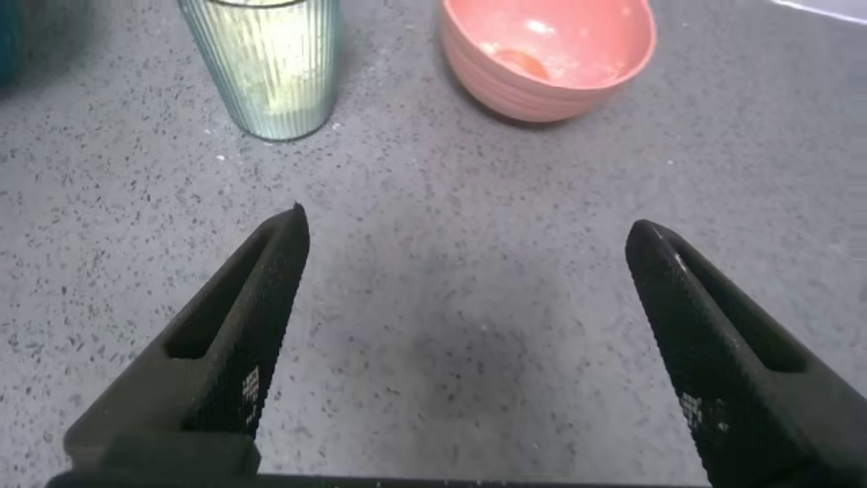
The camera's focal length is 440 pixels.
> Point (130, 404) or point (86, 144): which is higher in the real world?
point (130, 404)
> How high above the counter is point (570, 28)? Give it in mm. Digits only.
30
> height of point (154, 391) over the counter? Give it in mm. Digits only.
175
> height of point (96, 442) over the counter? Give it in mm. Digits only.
179
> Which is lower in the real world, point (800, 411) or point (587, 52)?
point (587, 52)
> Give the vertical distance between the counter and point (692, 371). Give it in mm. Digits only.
170
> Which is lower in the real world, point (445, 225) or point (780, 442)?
point (445, 225)
